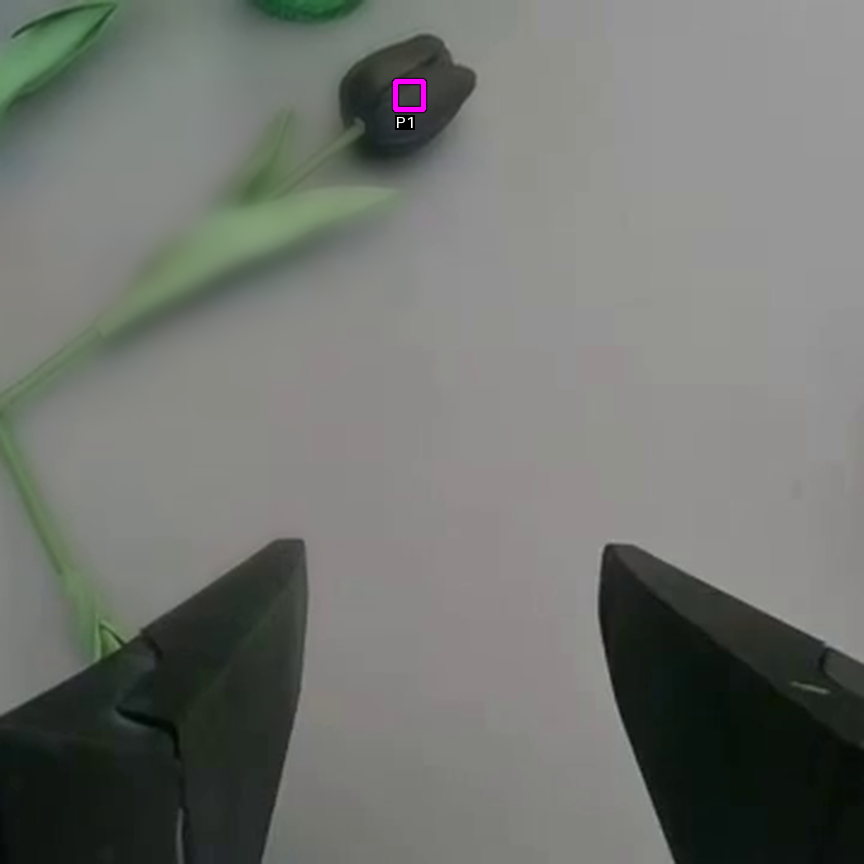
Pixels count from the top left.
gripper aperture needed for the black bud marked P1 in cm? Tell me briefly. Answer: Something like 4.2 centimetres.
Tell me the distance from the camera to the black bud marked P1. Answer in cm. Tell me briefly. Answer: 25.5 centimetres, roughly.
